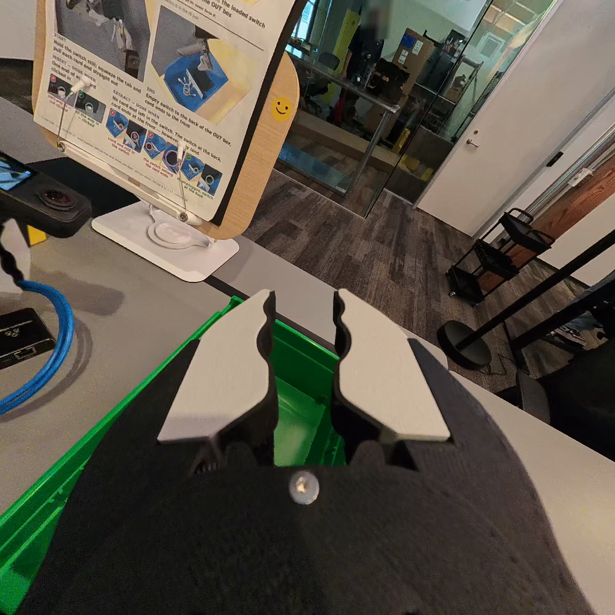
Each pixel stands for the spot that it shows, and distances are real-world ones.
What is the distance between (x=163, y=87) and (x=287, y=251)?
1.556m

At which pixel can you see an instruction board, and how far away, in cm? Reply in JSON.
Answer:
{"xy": [159, 100], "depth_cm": 32.4}

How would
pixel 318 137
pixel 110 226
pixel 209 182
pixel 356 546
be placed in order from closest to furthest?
pixel 356 546 → pixel 209 182 → pixel 110 226 → pixel 318 137

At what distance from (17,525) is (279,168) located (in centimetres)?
310.1

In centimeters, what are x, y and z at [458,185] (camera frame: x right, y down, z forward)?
(195.1, -157.4, 333.3)

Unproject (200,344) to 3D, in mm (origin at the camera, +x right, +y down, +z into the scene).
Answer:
(-38, 13, 92)

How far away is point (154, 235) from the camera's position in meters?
0.492

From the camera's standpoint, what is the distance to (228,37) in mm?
288

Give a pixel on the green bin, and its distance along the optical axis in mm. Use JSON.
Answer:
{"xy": [299, 399], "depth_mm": 396}

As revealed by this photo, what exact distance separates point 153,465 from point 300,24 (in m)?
5.920

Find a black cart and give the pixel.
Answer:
(499, 253)

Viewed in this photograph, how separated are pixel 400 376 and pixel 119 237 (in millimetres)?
548

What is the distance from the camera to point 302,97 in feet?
13.414

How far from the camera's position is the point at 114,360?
1.107 ft

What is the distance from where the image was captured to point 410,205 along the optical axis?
362.8cm

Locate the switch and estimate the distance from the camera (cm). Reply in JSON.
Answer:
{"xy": [20, 336], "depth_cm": 29.7}

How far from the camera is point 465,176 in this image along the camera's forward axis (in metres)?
3.243

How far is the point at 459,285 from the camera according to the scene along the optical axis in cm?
227.9

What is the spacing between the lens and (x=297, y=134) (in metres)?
3.827

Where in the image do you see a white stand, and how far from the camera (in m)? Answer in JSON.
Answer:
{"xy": [186, 253], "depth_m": 0.498}

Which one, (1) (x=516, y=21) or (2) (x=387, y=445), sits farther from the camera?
(1) (x=516, y=21)

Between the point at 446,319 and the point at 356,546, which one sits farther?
the point at 446,319
